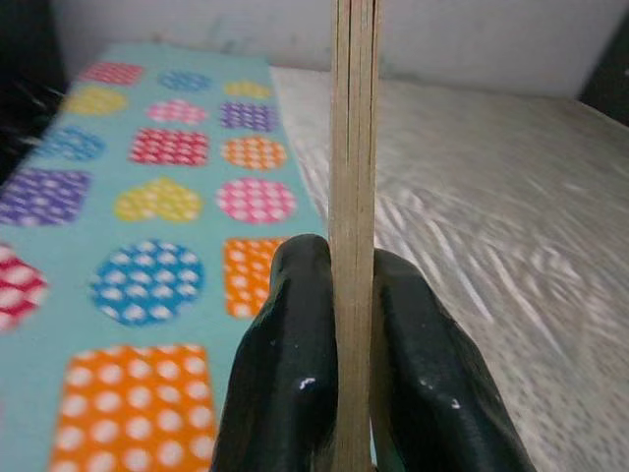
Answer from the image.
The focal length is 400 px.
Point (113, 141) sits 0.74 m from the camera.
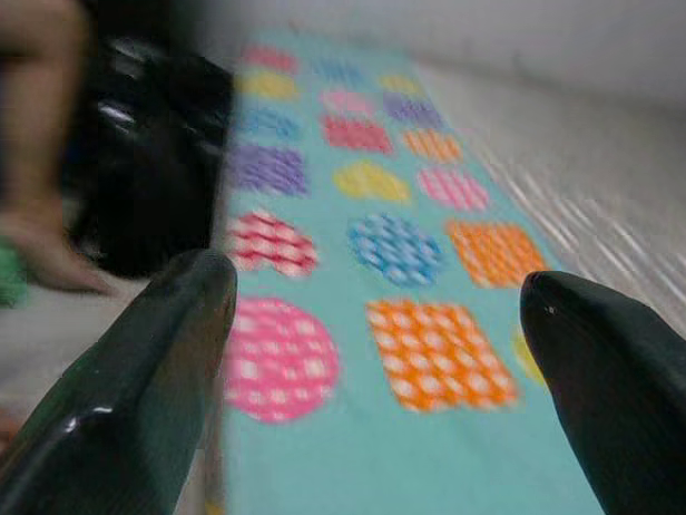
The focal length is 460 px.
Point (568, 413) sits 0.08 m from the camera.
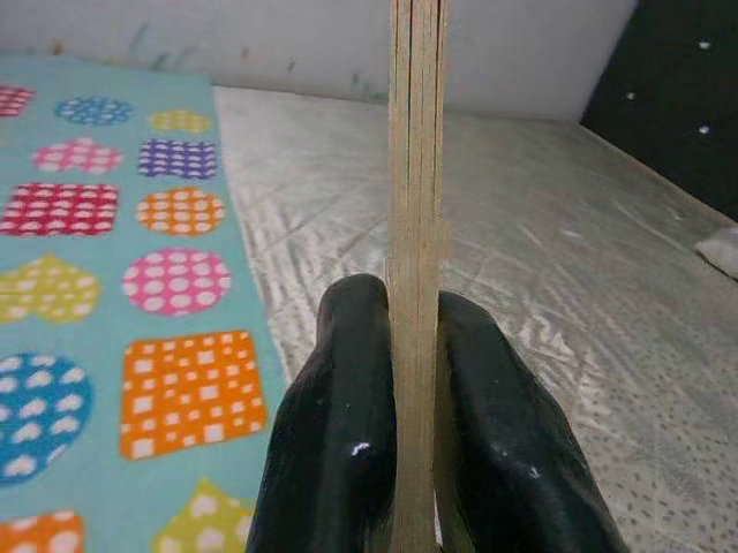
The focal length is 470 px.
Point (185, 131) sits 0.93 m from the camera.
